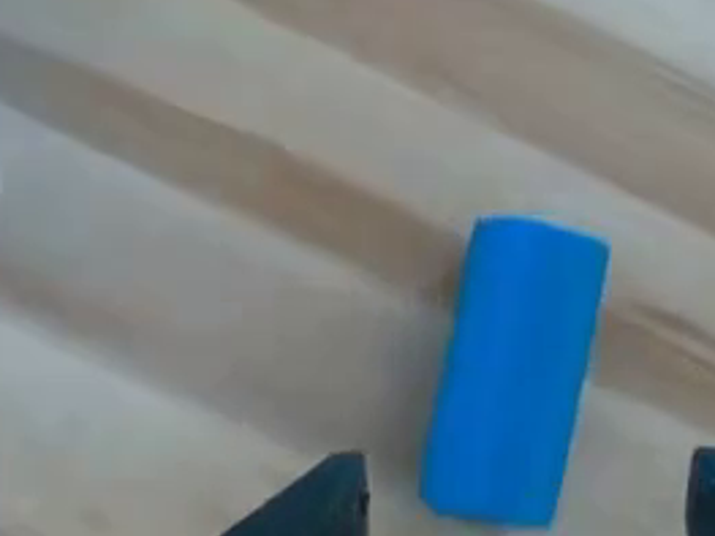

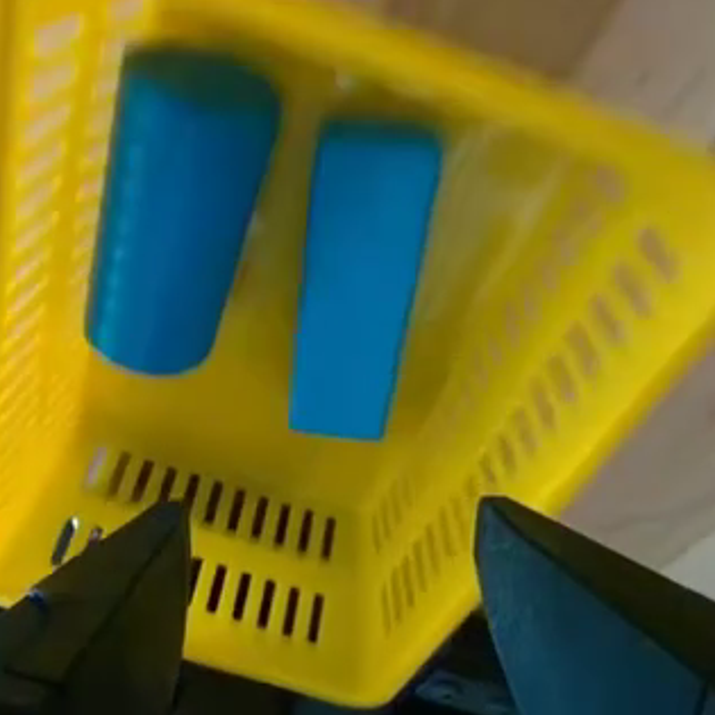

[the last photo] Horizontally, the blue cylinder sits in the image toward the left.
